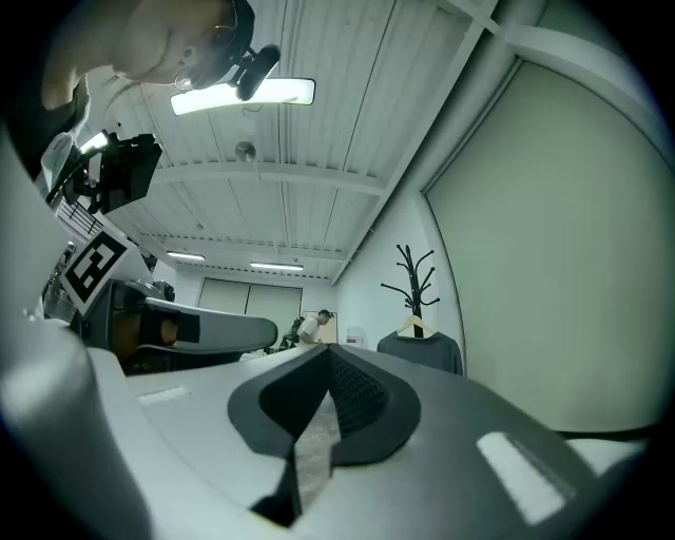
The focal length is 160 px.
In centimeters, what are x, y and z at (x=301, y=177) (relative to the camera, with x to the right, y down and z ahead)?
(-39.0, -98.9, 159.9)

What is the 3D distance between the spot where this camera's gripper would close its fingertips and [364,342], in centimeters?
255.8

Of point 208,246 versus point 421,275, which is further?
point 208,246

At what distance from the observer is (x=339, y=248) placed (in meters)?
3.454

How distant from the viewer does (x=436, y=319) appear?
1.075 metres

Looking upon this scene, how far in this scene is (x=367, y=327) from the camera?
2492 mm

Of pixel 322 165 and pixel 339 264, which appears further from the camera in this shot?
pixel 339 264

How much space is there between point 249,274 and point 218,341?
566.9cm

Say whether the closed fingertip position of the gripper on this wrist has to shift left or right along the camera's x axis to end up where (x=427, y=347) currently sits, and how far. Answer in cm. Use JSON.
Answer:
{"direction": "right", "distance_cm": 47.4}

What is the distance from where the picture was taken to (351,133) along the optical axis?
1318 millimetres

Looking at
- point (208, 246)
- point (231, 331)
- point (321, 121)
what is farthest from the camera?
point (208, 246)

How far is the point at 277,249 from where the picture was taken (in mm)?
3338

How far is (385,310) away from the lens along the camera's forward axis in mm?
1970

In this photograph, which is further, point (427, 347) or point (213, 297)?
point (213, 297)

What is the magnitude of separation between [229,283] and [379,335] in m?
5.117

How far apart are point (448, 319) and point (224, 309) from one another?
5786 millimetres

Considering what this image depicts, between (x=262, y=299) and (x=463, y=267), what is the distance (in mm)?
5255

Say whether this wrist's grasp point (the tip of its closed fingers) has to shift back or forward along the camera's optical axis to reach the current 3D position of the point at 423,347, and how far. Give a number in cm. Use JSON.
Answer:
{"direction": "forward", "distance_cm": 61.2}

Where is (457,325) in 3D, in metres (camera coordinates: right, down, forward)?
(0.921, 0.443, 1.007)

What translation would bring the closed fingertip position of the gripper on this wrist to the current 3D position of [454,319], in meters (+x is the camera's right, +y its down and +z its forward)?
(0.908, 0.344, 0.923)

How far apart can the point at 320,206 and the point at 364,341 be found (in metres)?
2.200

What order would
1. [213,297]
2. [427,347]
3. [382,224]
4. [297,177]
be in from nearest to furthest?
[427,347]
[297,177]
[382,224]
[213,297]

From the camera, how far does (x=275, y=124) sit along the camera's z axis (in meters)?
1.209

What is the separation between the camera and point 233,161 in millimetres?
1504

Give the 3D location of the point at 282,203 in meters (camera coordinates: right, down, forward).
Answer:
(-0.821, -0.973, 2.242)

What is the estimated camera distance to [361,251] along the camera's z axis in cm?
312.0

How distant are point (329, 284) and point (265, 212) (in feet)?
10.908
